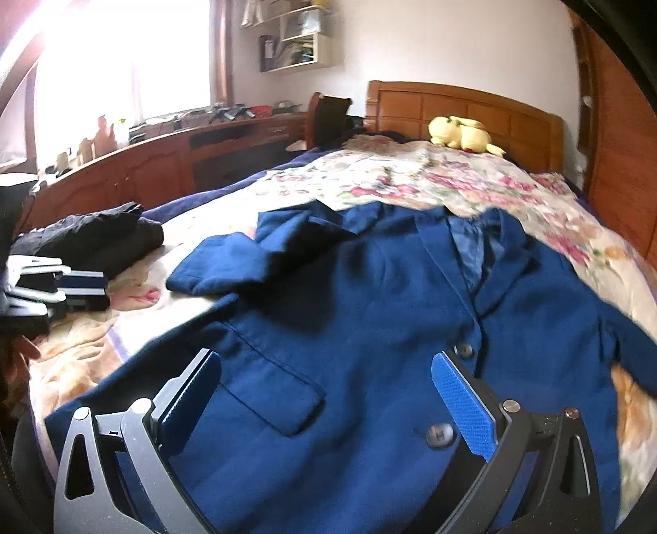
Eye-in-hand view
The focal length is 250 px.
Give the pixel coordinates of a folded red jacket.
I don't see a folded red jacket.
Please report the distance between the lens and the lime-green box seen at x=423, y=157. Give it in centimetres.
I can't see the lime-green box here.
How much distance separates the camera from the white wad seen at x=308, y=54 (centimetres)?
I'd need a view that shows the white wad, and this one doesn't.
what depth is the spot at x=248, y=139 at
Give it in centimetres.
Somewhere near 122.5 centimetres.
How much distance separates the camera from the jacket seen at x=370, y=312 (centimetres)?
24.7 centimetres, roughly.
Depth of the wooden desk seen at x=164, y=160 from the viewer (centimetres)?
I'd say 84.1 centimetres.
